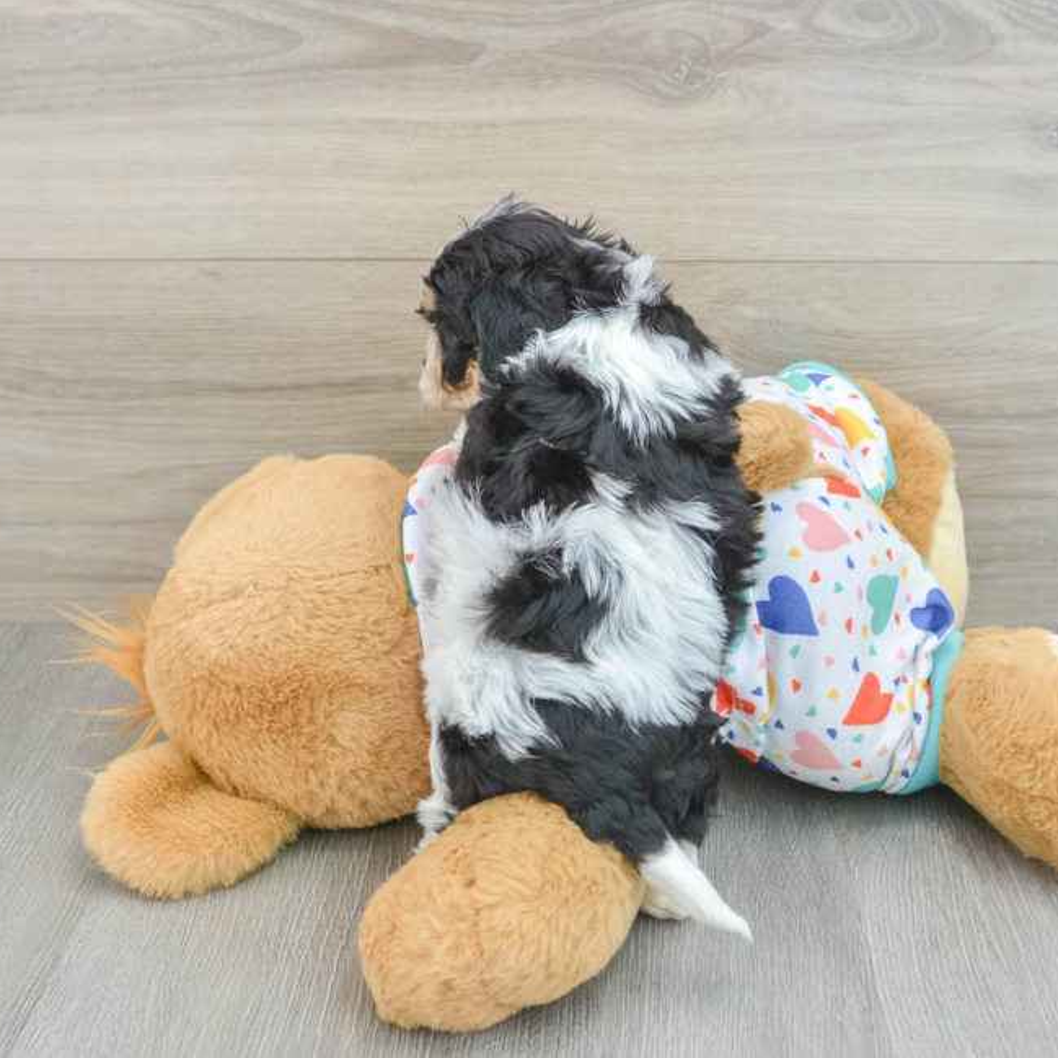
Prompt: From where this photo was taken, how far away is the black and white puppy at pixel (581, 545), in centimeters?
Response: The depth is 58.0 centimeters.

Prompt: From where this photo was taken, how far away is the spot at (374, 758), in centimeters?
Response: The depth is 66.4 centimeters.

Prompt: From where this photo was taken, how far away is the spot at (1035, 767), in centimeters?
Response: The depth is 64.9 centimeters.

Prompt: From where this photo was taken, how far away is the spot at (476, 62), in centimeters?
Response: The depth is 74.7 centimeters.

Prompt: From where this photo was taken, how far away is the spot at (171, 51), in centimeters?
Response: The depth is 75.1 centimeters.

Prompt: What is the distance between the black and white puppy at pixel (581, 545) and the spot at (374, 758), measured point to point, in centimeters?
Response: About 15.5 centimeters.

